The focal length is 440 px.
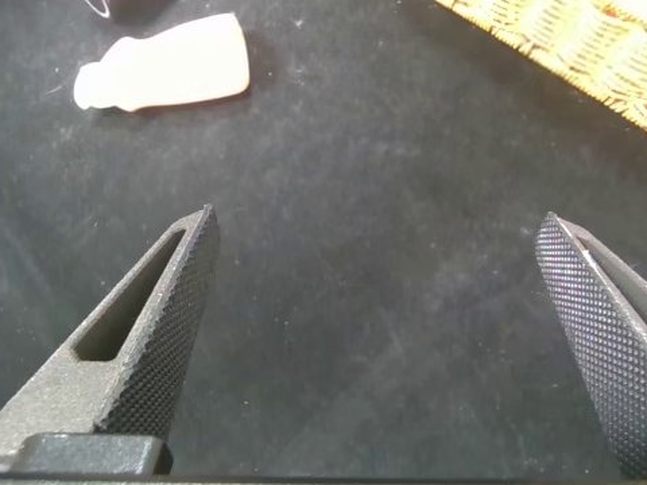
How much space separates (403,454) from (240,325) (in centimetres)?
11.5

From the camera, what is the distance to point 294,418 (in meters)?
0.24

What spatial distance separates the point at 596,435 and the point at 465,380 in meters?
0.07

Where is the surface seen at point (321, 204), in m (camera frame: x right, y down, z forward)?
(-0.001, -0.024, 0.272)

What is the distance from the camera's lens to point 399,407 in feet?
0.76

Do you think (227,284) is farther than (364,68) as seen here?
No

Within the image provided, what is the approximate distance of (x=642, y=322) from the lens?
0.08 metres

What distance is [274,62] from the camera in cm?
30.9

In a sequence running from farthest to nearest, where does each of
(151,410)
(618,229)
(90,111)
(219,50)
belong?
(90,111), (219,50), (618,229), (151,410)

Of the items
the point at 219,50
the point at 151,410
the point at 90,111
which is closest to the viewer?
the point at 151,410

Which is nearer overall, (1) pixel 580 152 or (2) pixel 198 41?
(1) pixel 580 152

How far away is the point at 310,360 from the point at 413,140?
148 mm

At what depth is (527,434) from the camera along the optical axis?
0.710 feet

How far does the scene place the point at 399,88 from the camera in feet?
0.94

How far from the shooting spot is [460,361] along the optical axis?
0.761ft

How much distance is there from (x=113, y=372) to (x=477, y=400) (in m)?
0.20

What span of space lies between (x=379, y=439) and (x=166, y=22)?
328mm

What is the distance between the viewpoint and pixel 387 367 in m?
0.24

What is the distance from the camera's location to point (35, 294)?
285mm

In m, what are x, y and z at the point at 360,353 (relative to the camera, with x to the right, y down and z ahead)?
(0.021, 0.062, 0.243)

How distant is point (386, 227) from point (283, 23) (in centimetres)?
17.2

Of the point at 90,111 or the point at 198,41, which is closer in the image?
the point at 198,41

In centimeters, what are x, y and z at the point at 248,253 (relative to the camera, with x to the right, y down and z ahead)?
(-4.5, 0.7, 27.1)
